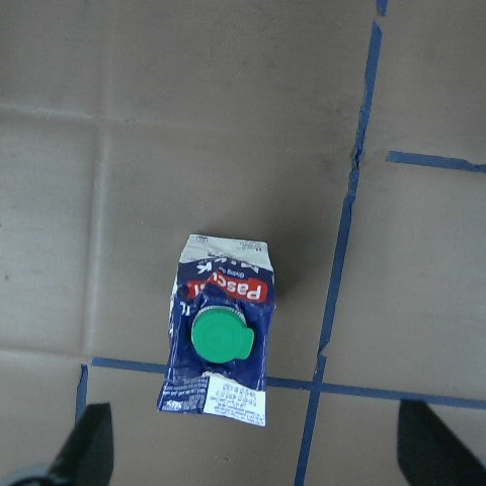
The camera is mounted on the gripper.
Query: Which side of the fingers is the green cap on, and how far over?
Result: 1.1 cm left.
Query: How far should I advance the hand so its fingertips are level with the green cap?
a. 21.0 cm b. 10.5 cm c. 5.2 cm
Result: b. 10.5 cm
